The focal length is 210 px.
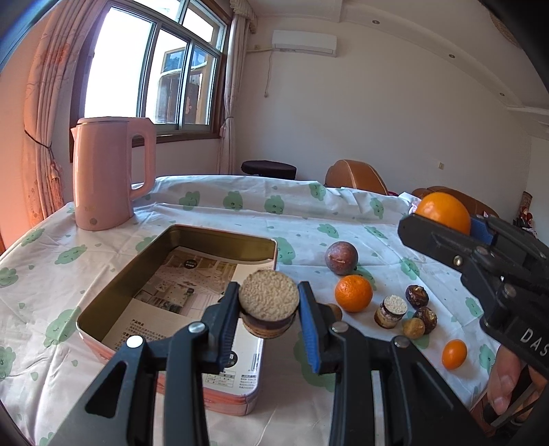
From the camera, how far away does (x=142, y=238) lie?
0.30m

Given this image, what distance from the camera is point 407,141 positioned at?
2045mm

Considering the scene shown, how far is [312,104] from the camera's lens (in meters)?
2.13

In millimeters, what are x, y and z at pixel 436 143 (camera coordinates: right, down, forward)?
(2242, -1221, 1923)

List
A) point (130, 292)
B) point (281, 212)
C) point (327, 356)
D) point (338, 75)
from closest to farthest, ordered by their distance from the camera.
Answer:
point (327, 356) < point (130, 292) < point (281, 212) < point (338, 75)

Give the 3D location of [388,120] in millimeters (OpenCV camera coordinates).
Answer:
(1483, -1415, 1998)

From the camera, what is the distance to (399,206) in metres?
0.54

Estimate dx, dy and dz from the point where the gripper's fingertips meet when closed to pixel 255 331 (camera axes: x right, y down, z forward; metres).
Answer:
(-0.007, 0.019, -0.022)

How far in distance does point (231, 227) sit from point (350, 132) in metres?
2.44

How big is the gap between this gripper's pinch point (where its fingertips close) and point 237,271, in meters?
0.14

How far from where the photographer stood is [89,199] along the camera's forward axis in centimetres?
27.9

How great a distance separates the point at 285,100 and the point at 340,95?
68.8 cm

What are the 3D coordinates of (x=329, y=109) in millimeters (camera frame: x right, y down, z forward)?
(736, -1506, 2117)

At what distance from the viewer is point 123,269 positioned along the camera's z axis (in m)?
0.17

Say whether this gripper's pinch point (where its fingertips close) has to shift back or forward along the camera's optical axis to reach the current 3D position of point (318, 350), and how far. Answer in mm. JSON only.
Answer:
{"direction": "back", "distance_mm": 61}

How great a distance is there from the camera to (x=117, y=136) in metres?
0.28

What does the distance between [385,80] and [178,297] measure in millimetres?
2967

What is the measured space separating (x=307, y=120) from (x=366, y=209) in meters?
2.18

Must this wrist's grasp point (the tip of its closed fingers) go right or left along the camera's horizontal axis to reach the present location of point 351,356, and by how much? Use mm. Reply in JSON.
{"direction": "right", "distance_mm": 29}

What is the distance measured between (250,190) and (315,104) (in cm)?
229.7

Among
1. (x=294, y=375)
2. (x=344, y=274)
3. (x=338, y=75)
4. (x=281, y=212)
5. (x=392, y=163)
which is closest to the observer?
(x=294, y=375)

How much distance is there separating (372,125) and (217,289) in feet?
8.78

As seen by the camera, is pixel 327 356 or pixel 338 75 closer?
pixel 327 356

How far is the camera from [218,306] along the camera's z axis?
0.312ft

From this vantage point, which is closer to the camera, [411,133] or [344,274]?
[344,274]

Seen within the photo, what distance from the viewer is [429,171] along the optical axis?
2114mm
